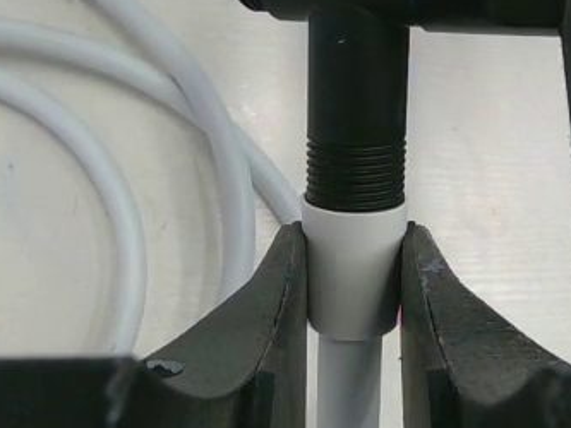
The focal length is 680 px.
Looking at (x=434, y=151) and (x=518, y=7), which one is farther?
(x=434, y=151)

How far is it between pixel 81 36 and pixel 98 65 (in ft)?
0.059

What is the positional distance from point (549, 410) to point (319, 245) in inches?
3.85

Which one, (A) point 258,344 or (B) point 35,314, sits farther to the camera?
(B) point 35,314

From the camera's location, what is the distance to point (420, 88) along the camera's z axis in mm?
375

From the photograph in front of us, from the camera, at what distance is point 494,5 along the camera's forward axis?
0.110 m

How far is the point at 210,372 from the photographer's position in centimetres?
7.6

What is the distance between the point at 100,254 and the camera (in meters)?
0.338

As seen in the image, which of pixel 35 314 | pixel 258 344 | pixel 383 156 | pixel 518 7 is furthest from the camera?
pixel 35 314

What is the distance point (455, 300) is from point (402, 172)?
1.78 inches

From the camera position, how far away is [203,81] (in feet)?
1.125

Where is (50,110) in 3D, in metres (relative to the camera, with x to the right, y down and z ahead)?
(-0.116, -0.052, 0.346)

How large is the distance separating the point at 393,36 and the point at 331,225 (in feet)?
0.128

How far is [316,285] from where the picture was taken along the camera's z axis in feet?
0.462

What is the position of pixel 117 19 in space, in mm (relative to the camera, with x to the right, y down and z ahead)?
(-89, -104, 366)

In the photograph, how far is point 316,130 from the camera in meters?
0.135

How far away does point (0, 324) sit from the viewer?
0.327 m

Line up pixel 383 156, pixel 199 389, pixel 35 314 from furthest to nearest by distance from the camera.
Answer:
pixel 35 314
pixel 383 156
pixel 199 389

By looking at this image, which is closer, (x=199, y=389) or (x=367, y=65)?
(x=199, y=389)

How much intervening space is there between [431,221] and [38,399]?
33.1 cm

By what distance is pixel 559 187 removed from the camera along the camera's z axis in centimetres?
36.8

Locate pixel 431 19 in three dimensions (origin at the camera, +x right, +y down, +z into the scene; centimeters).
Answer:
(2.7, -3.6, 11.9)

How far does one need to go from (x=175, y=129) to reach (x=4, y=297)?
11.2 cm
